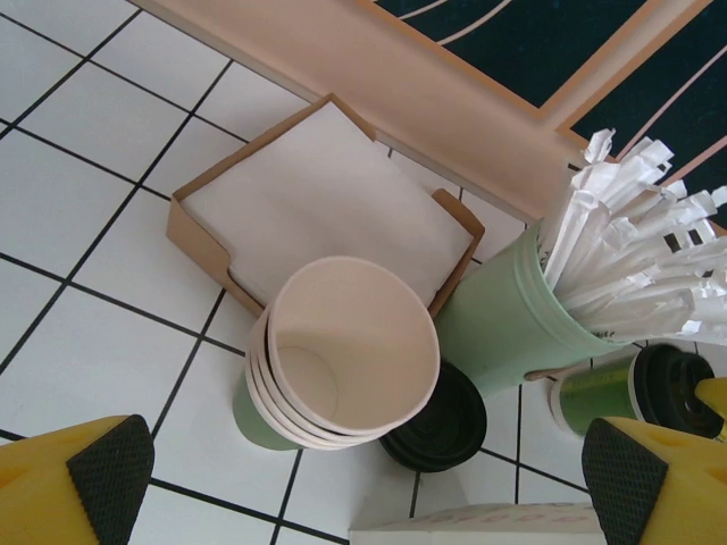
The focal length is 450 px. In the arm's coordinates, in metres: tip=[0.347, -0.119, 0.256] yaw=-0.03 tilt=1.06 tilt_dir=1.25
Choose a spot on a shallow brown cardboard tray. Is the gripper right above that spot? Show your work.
Shallow brown cardboard tray: pixel (185, 232)
Where the gripper would land: (191, 504)
Offset right in the picture ≈ -0.041 m
Offset up in the picture ≈ 0.180 m
Picture right, in the arm's axes = (cos(yaw), sin(yaw)) = (cos(-0.03), sin(-0.03)) = (1.000, -0.030)
Picture up, in the arm's axes = (-sin(yaw), cos(yaw)) = (0.030, 1.000)
Move = offset right × picture right + offset up × picture up = -0.041 × (1.000, -0.030) + 0.180 × (0.030, 1.000) = (-0.036, 0.181) m
Target = tip + move = (0.347, -0.119) + (-0.036, 0.181) = (0.311, 0.062) m
Length of the move = √((-0.036)² + 0.181²) = 0.185 m
Lined up (within 0.02 m)? 0.185 ≥ 0.02, so no
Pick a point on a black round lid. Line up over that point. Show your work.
Black round lid: pixel (448, 430)
Where the gripper would land: (191, 504)
Offset right in the picture ≈ 0.185 m
Offset up in the picture ≈ 0.058 m
Picture right, in the arm's axes = (cos(yaw), sin(yaw)) = (cos(-0.03), sin(-0.03)) = (1.000, -0.030)
Picture up, in the arm's axes = (-sin(yaw), cos(yaw)) = (0.030, 1.000)
Move = offset right × picture right + offset up × picture up = 0.185 × (1.000, -0.030) + 0.058 × (0.030, 1.000) = (0.187, 0.052) m
Target = tip + move = (0.347, -0.119) + (0.187, 0.052) = (0.534, -0.067) m
Length of the move = √(0.187² + 0.052²) = 0.194 m
Lined up to begin with (within 0.02 m)? 0.194 ≥ 0.02, so no
